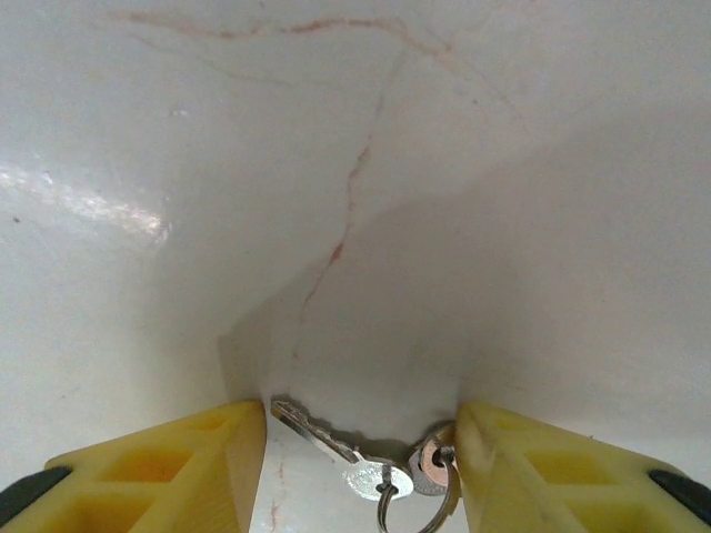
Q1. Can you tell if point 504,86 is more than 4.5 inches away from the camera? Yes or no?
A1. no

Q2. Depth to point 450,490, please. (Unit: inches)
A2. 3.8 inches

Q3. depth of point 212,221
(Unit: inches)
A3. 2.8 inches

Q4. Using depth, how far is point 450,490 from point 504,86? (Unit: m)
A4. 0.083 meters

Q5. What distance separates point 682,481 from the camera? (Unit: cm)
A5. 6.2 centimeters

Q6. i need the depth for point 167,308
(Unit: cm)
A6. 7.9 centimeters

